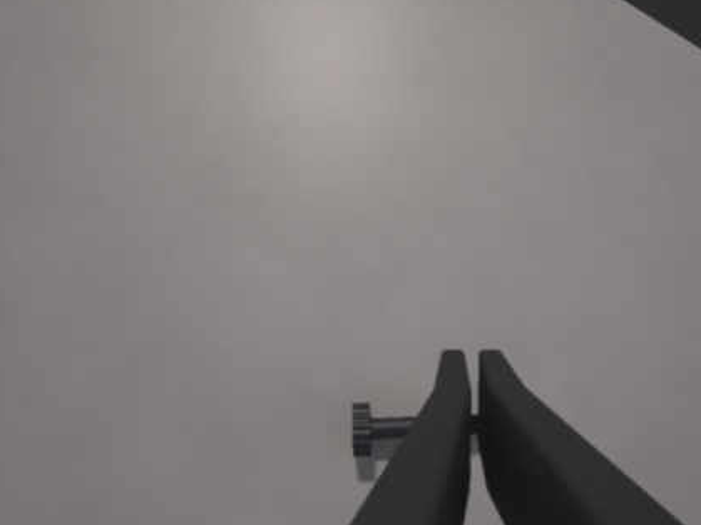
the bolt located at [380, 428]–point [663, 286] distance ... 131 millimeters.
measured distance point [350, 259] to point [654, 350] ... 129 millimeters.
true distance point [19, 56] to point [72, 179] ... 62 millimeters.
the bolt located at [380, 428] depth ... 203 millimeters.
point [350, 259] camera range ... 232 millimeters.
